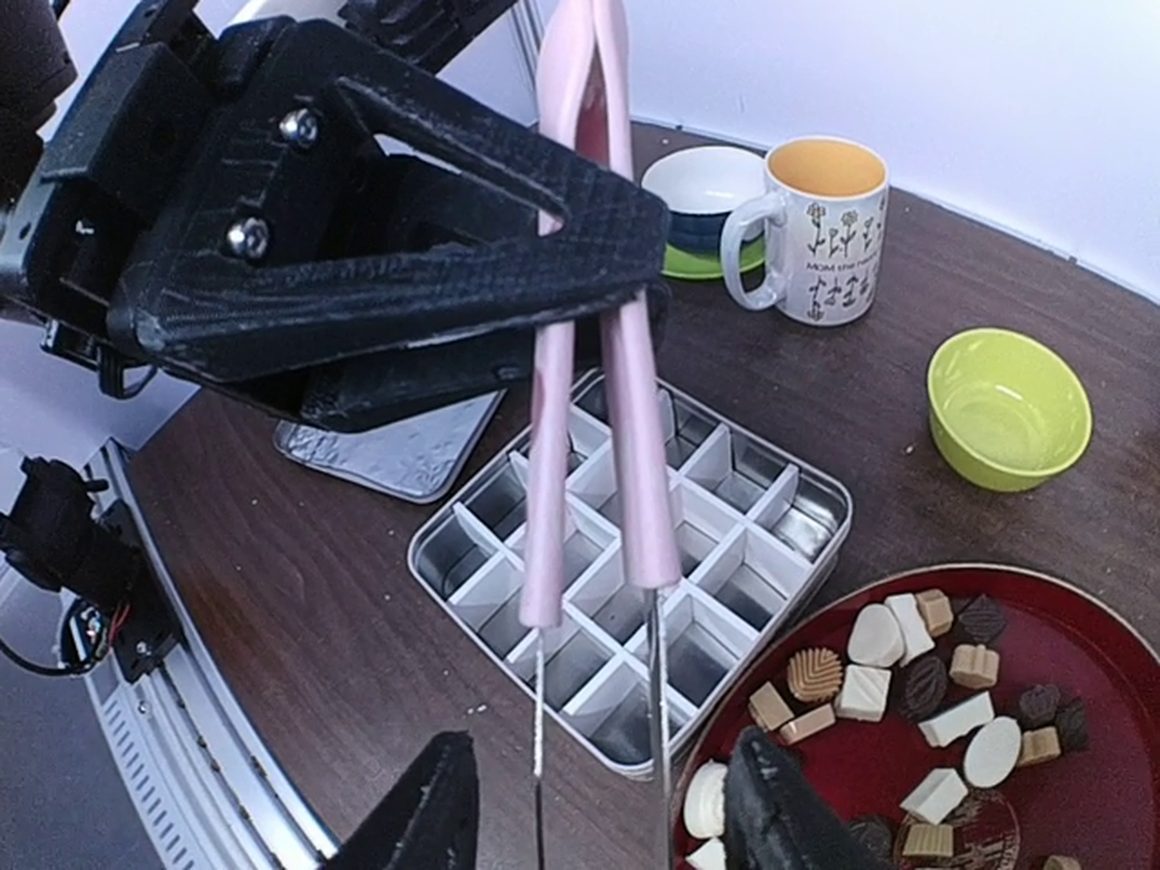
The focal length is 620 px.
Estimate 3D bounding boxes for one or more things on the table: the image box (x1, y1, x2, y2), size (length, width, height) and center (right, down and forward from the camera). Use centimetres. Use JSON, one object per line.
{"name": "green bowl", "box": [928, 328, 1093, 493], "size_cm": [11.7, 11.2, 5.1], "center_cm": [26.9, -0.7, 32.7]}

